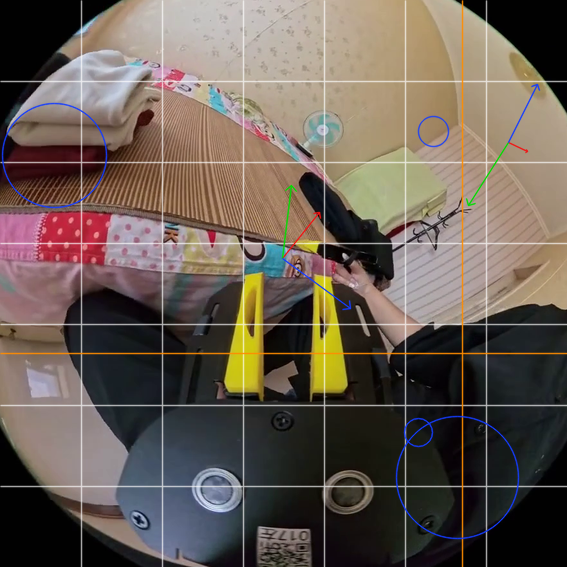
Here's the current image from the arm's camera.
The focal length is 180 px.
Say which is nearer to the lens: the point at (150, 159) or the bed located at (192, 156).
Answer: The point at (150, 159)
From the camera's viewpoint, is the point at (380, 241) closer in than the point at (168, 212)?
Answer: No
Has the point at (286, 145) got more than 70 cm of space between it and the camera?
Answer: Yes
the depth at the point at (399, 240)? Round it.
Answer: About 213 cm
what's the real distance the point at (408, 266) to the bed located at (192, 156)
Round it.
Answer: About 267 cm
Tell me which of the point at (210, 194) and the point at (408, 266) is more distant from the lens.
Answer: The point at (408, 266)
